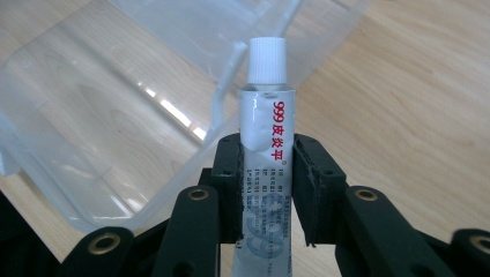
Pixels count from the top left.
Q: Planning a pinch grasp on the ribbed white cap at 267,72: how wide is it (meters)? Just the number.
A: 0.014
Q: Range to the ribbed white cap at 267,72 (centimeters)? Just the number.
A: 9.1
